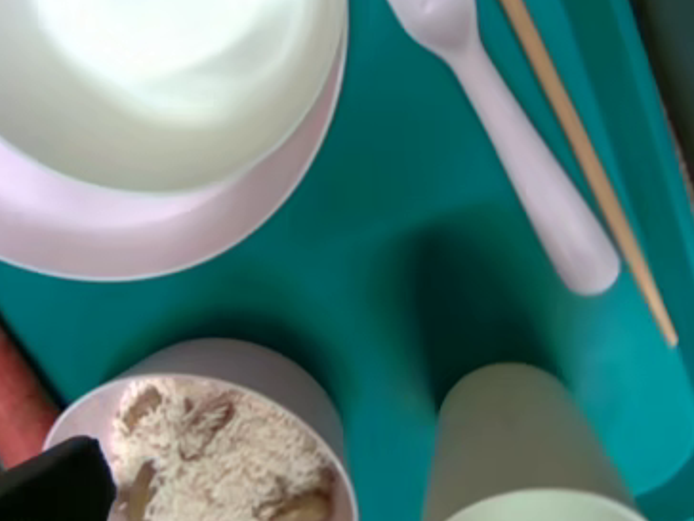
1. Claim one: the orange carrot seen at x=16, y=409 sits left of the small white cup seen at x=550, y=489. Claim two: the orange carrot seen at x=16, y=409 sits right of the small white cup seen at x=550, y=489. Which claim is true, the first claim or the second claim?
the first claim
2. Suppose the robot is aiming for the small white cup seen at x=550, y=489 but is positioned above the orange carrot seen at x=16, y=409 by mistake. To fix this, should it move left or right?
right
